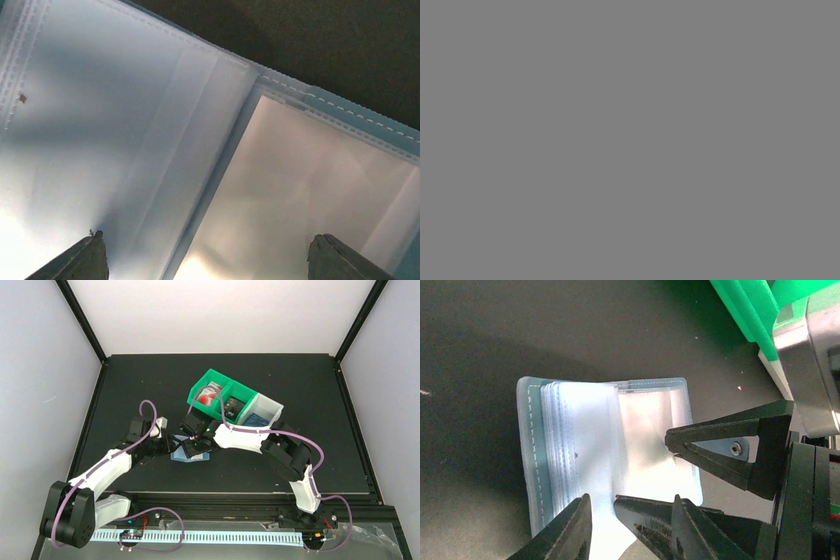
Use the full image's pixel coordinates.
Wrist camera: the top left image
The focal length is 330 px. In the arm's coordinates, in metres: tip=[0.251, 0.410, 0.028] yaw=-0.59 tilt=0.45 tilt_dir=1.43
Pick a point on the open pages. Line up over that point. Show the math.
Open pages: pixel (102, 130)
Spot straight below the gripper: (214, 240)
Gap right in the image ~ -0.030 m
Gap up in the image ~ 0.036 m
Image right, in the arm's axes = (cos(yaw), sin(yaw)) = (cos(-0.59), sin(-0.59)) = (0.831, -0.556)
Image up, in the arm's axes = (-sin(yaw), cos(yaw)) = (0.556, 0.831)
Move = gap right * image right + gap up * image up = -0.030 * (0.831, -0.556) + 0.036 * (0.556, 0.831) = (-0.005, 0.047) m
New position = tip + move = (0.251, 0.410) + (-0.005, 0.047) = (0.246, 0.457) m
Distance to move = sqrt((-0.005)**2 + 0.047**2) = 0.047 m
Already lined up (within 0.02 m)? 0.047 >= 0.02, so no
